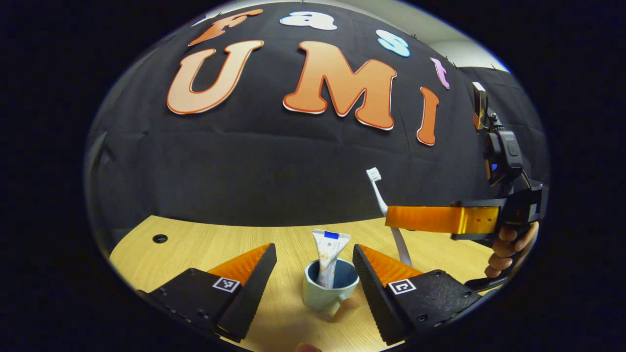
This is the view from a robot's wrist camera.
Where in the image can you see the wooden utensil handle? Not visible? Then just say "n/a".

n/a

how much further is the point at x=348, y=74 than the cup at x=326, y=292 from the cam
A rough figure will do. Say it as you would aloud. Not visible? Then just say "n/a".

nine inches

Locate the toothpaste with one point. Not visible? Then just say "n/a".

x=329, y=256

